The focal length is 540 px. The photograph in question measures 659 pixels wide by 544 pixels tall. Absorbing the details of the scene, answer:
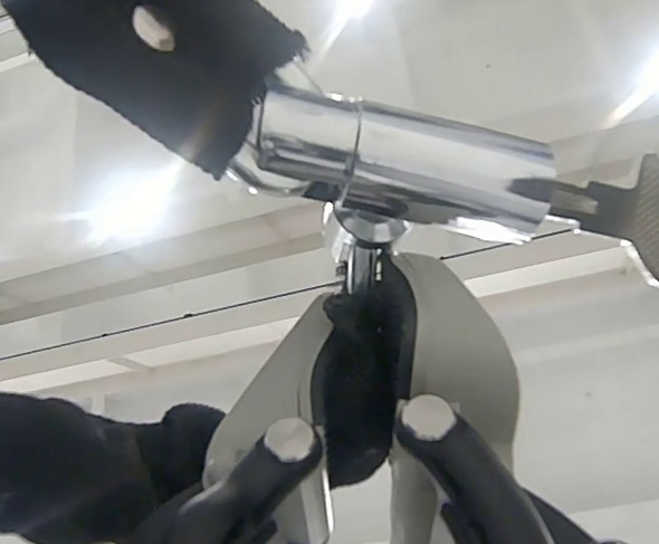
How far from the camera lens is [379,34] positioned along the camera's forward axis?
12.867 ft

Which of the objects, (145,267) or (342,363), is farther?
(145,267)

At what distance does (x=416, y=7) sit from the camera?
3.87m

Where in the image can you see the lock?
(402,160)

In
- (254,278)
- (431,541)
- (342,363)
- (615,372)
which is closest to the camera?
(431,541)

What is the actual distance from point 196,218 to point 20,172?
5.918 ft

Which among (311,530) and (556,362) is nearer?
(311,530)

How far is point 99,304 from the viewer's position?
4957 mm

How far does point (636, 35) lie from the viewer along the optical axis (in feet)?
11.40

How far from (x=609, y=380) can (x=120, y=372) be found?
3958 mm

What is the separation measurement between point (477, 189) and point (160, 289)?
489.7cm

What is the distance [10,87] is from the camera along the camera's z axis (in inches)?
191.95

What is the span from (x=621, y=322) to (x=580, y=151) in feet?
3.87

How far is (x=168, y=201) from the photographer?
14.467ft

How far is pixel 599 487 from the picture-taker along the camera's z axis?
128.71 inches

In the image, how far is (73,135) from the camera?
468.2 cm

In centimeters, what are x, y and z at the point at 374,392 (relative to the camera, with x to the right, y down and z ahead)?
(1.2, 2.5, 11.5)

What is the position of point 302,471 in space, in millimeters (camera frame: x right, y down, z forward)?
(-3, 30, 80)
